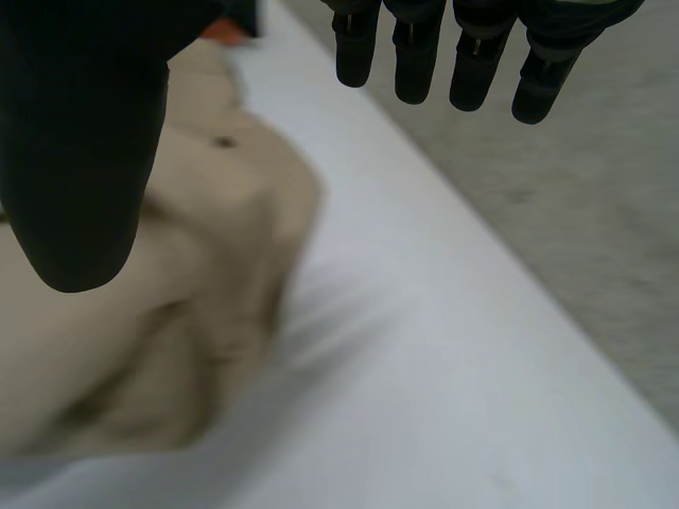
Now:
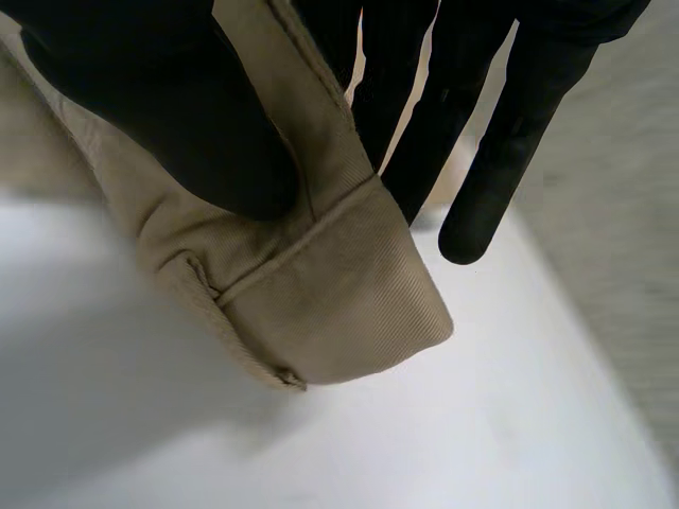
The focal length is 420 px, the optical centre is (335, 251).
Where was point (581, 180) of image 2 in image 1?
[551, 191]
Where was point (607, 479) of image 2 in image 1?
[622, 486]
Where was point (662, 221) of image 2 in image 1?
[634, 218]
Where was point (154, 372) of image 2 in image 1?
out of view
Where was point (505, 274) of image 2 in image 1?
[493, 304]
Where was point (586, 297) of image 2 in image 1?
[579, 298]
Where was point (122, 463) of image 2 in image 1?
out of view
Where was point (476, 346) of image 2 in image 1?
[469, 400]
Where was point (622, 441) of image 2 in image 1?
[637, 436]
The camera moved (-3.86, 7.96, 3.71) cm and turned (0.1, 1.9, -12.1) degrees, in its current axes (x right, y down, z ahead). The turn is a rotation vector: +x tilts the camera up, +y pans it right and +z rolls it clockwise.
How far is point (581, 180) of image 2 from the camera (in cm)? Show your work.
Match in image 1: (551, 191)
Lens distortion: small
Corrected for the turn = (551, 191) rotated by (-0.1, -1.9, 12.1) degrees = (541, 237)
Shift in y = 237 - 180 = 57 px
Pixels from centre = 237 - 251 = -14 px
Depth = (focal length * move down - pixels from centre * move ahead) / shift = (420 * 7.96 - (-14) * 3.71) / 57 = (3343.2 - (-51.94)) / 57 = 3395.14 / 57 = 59.6 cm
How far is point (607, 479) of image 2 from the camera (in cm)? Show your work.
Match in image 1: (622, 486)
Lens distortion: small
Corrected for the turn = (622, 486) rotated by (-0.1, -1.9, 12.1) degrees = (548, 535)
Shift in x = 548 - 607 = -59 px
Pixels from centre = 548 - 335 = 213 px
Depth = (focal length * move right - pixels from centre * move ahead) / shift = (420 * (-3.86) - 213 * 3.71) / (-59) = (-1621.2 - 790.23) / (-59) = -2411.43 / (-59) = 40.9 cm
